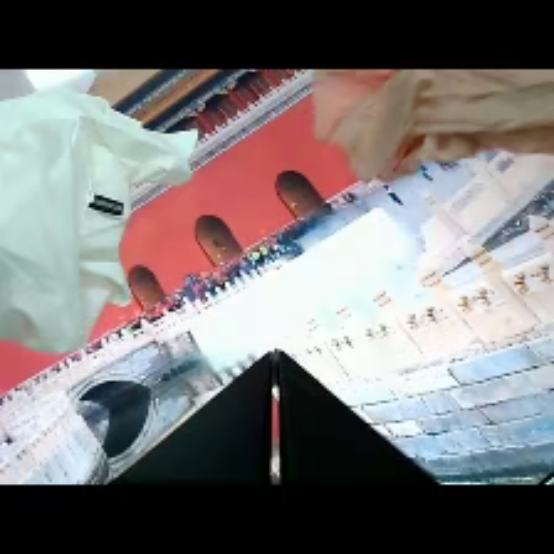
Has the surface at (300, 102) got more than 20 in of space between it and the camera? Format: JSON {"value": true}
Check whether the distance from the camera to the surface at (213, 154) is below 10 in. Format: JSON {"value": false}
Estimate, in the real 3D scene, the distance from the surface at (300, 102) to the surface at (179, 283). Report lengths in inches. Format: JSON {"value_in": 9.9}
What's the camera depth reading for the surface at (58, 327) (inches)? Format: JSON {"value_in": 22.0}
